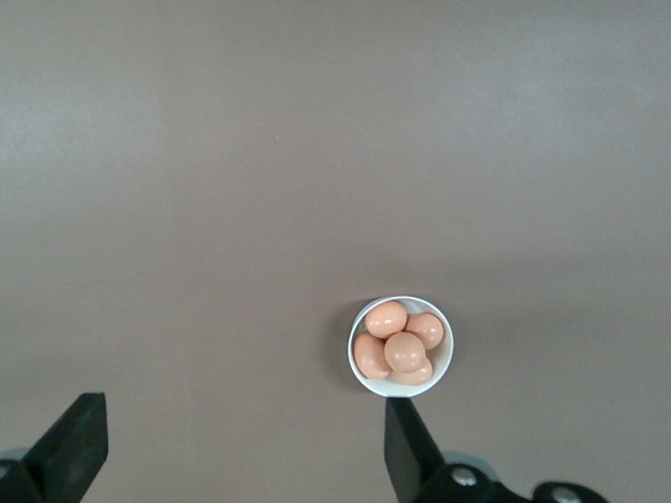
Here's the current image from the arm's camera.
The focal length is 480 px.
### If the gripper needs to reach the brown egg seen at (385, 320), does it go right or left from the camera's viewpoint?
A: left
B: right
B

### Would the NumPy slice img[:, img.shape[1] // 2:] include the part of the white bowl seen at (440, 355)?
A: yes
B: no
A

